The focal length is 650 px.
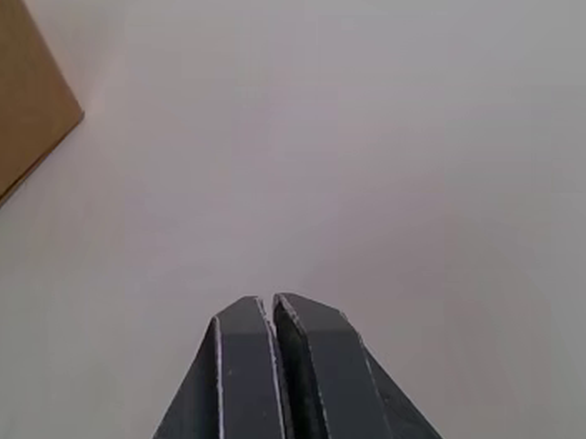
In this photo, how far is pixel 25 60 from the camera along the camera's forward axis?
0.183 m

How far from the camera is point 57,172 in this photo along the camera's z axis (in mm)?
203

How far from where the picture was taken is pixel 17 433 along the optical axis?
0.496 ft

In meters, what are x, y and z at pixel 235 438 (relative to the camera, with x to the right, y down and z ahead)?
(-0.006, 0.021, 0.062)

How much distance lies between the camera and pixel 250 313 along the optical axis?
8.0 centimetres

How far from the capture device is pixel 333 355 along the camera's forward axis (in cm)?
7.3

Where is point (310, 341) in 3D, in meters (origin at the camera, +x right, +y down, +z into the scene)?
(0.002, 0.014, 0.075)

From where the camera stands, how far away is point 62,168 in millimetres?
204

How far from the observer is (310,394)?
0.069m

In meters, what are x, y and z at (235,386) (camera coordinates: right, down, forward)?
(-0.006, 0.018, 0.068)

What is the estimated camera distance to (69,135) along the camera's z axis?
21.1cm

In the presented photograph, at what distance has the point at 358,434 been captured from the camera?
0.063 meters
